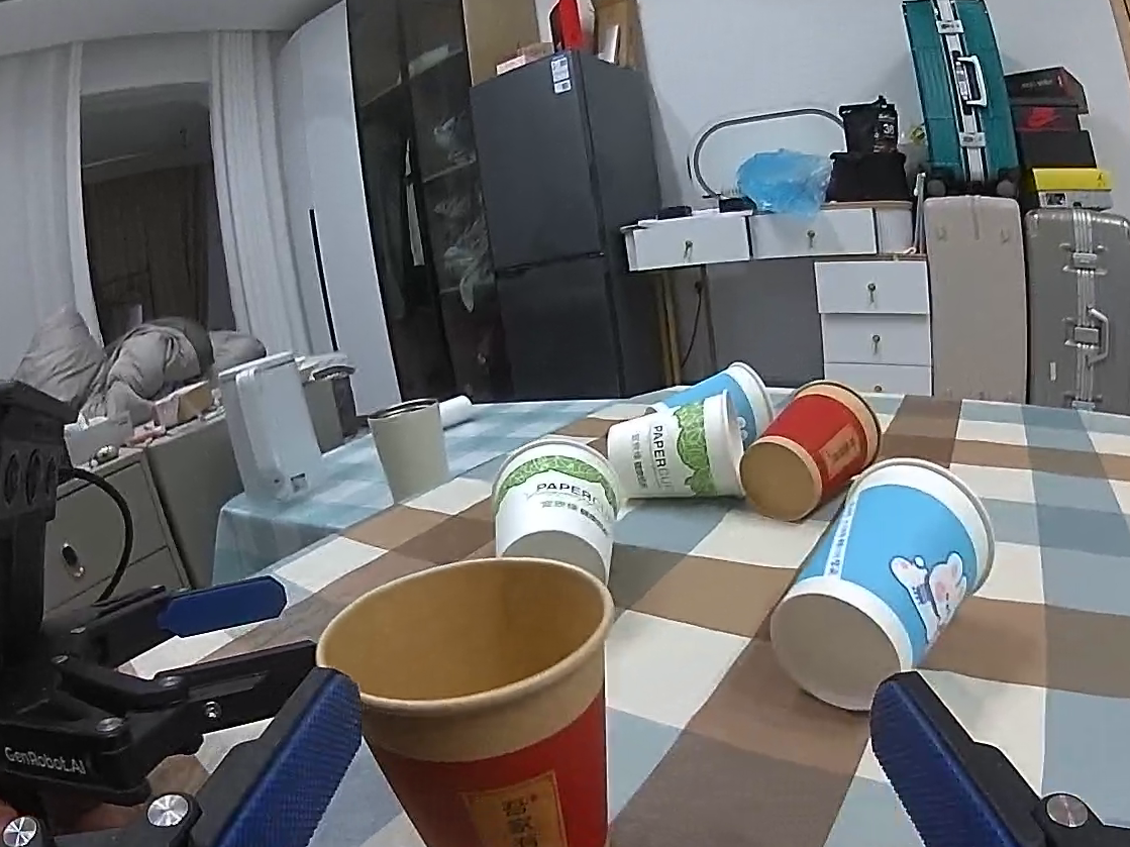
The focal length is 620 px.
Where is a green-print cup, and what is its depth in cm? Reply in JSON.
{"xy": [675, 449], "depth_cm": 39.3}
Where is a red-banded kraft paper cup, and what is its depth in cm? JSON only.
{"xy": [473, 663], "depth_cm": 17.7}
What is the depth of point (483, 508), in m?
0.462
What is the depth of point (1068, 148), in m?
1.240
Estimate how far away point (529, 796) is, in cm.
12.6
